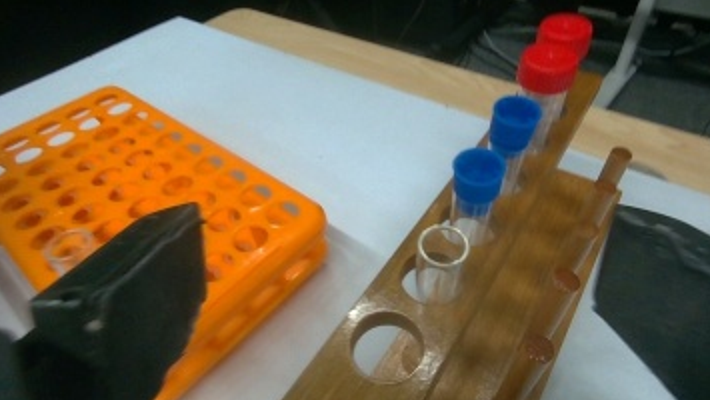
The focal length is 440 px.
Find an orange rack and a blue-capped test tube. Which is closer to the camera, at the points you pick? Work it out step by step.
Orange rack: pixel (101, 163), depth ≈ 27.8 cm
Blue-capped test tube: pixel (479, 165), depth ≈ 13.9 cm
Depths: 13.9 < 27.8
Answer: blue-capped test tube
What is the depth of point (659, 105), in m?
1.369
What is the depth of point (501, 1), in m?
1.848
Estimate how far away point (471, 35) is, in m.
1.712
